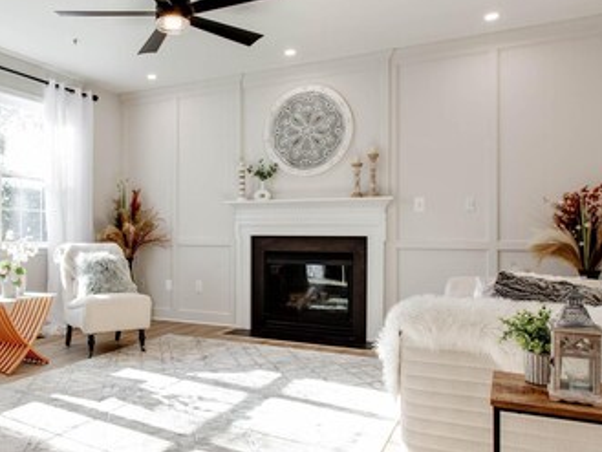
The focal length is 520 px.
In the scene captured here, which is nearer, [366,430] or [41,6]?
[366,430]

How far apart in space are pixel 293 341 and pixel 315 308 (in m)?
0.42

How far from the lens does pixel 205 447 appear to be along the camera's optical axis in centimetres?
243

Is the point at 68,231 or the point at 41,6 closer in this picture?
the point at 41,6

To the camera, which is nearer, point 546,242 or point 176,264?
point 546,242

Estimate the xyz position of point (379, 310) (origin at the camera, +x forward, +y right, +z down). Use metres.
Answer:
(5.00, 0.67, 0.78)

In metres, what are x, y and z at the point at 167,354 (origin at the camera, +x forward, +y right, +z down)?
(4.21, -1.13, 1.07)

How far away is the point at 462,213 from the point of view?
4.88 m

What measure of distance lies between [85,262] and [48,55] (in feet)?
6.82

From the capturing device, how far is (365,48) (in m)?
4.99

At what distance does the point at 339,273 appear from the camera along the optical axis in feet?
17.2

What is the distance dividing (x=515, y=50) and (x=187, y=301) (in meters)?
3.95

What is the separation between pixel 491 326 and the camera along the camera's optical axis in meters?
2.07

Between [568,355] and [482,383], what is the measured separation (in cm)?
54

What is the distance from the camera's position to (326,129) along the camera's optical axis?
17.3 feet

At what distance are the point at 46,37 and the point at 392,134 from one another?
10.6ft

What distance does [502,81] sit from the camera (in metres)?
4.82

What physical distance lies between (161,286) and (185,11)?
11.6ft

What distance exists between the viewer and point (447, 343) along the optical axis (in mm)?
2103

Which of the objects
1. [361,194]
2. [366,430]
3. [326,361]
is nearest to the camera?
[366,430]

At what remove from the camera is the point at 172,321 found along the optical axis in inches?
228

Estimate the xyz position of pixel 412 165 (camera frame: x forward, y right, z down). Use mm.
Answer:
(5018, 958, -546)

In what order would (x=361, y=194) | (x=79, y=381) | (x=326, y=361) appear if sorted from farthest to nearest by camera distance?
(x=361, y=194)
(x=326, y=361)
(x=79, y=381)
